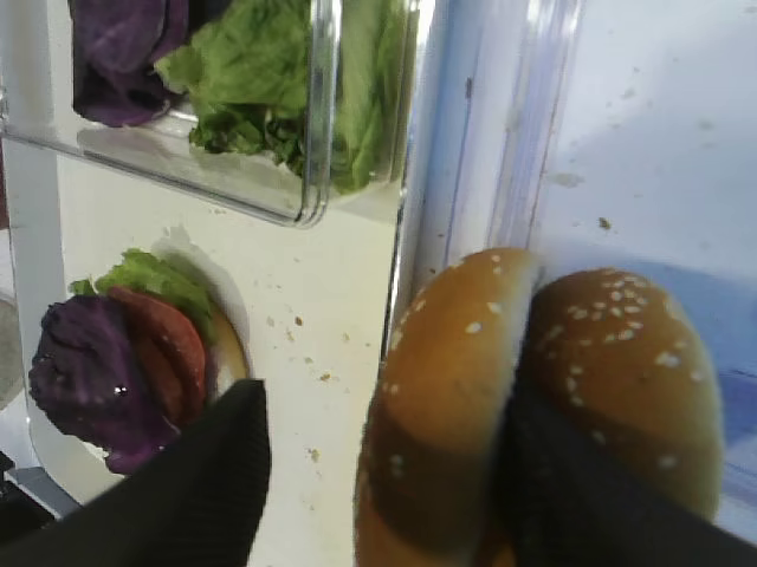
how much do we shift the wrist sideways to center the fingers on the cabbage at 88,383
(in centimeters) Count left as positive.
12.3

Determine the axial distance between the fingertips and the cabbage at 88,383. (in centimeters)
11.2

